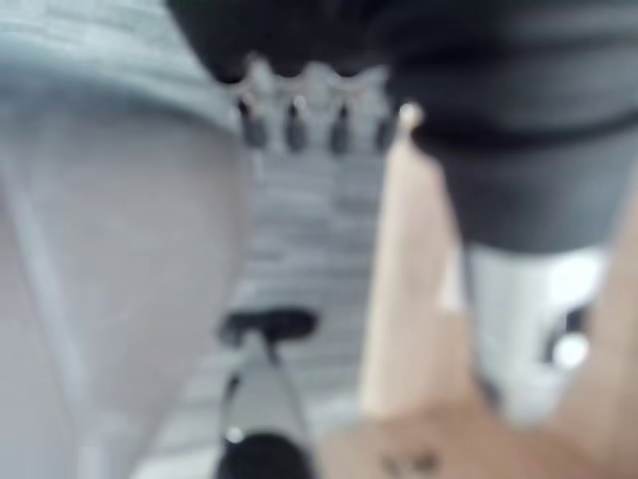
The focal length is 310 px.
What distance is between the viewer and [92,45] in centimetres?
47.9

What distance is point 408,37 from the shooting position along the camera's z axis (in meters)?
0.072

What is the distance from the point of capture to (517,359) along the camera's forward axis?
10.7 cm

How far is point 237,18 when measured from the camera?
0.265ft

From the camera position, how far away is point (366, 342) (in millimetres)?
747

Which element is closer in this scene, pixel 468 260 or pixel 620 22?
pixel 620 22

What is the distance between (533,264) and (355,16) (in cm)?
8.0

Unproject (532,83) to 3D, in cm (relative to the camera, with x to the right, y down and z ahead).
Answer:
(5.3, -4.5, 8.1)

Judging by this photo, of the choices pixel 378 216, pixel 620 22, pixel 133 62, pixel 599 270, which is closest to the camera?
pixel 620 22

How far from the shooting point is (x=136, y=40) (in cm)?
49.9

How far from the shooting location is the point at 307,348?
2.305ft

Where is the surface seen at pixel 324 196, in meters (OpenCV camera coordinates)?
(-0.003, -0.127, 0.643)

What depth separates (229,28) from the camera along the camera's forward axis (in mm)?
84

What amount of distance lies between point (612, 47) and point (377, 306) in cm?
63.7

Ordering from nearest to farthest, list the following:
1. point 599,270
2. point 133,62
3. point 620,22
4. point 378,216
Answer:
point 620,22 < point 599,270 < point 133,62 < point 378,216

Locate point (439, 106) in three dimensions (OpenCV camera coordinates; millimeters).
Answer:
(30, -40, 82)

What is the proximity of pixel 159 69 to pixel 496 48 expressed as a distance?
0.596m

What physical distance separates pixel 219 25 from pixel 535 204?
0.361ft

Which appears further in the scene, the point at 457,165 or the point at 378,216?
the point at 378,216

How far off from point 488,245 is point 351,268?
0.609m

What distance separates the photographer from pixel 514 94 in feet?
0.277

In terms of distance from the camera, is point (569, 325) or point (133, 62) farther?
point (133, 62)

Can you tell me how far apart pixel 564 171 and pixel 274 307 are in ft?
1.983
